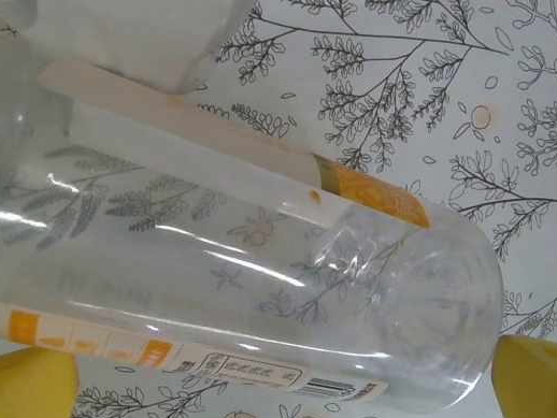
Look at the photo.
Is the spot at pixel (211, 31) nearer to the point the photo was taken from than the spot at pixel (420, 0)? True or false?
true
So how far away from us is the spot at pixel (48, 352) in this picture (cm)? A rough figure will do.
9
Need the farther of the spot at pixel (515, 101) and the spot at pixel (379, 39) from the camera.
spot at pixel (515, 101)
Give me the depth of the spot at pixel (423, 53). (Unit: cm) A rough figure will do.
15
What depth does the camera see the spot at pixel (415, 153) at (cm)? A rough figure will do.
15
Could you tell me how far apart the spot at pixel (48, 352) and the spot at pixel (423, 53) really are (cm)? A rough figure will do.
14
